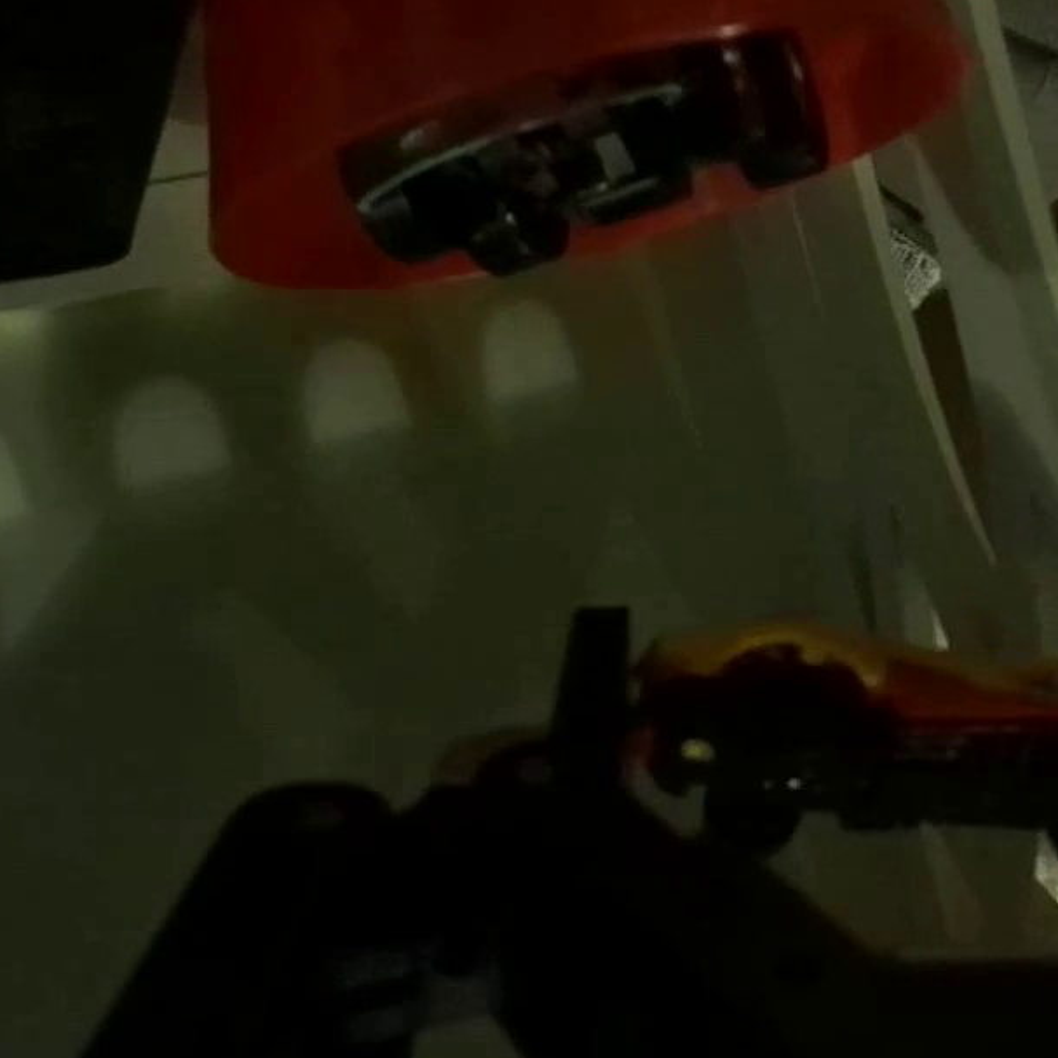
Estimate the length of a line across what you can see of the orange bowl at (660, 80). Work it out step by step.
Actual size ≈ 11.1 cm
Edges: (208, 80), (957, 80)
Size in pixels = 957 - 208 = 749 px
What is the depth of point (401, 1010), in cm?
11.6
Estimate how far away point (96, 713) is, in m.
0.292
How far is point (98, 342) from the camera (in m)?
0.293
